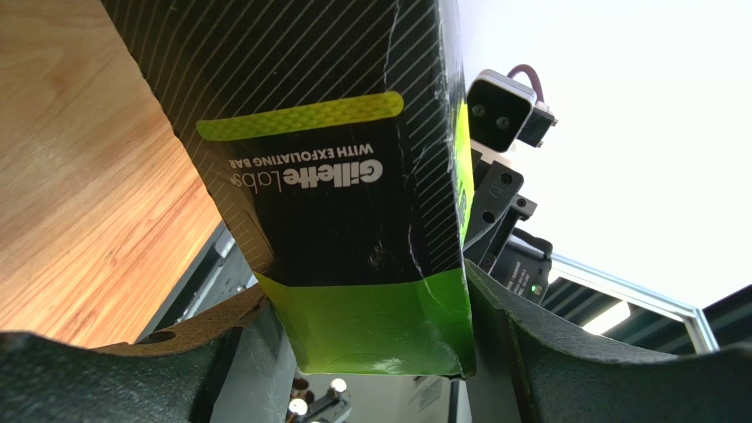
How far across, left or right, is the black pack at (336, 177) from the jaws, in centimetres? 0.8 cm to the left
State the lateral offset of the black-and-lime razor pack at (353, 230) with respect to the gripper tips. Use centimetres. 0.5 cm to the left
